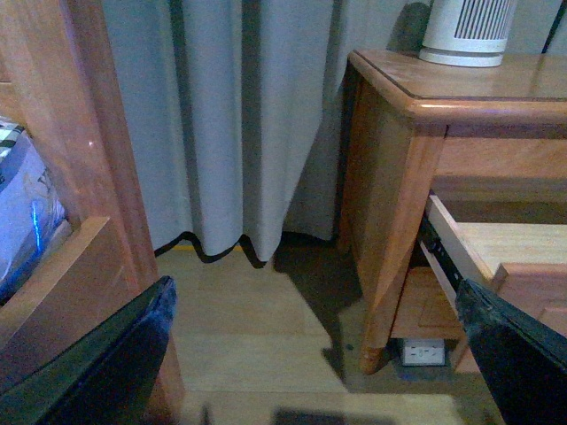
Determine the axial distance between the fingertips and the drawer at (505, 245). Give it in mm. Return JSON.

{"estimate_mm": 259}

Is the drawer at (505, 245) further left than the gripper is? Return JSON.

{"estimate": false}

